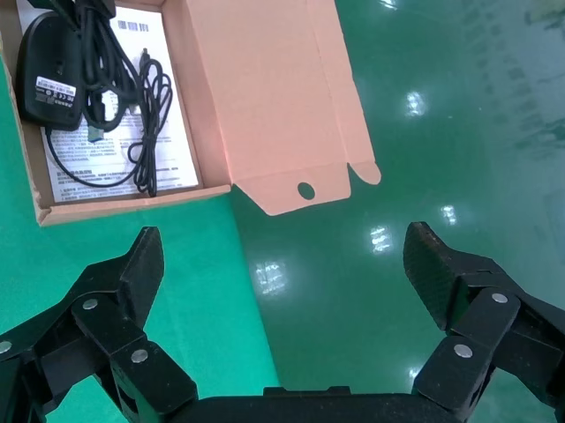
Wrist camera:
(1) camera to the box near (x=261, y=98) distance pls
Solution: 452 mm
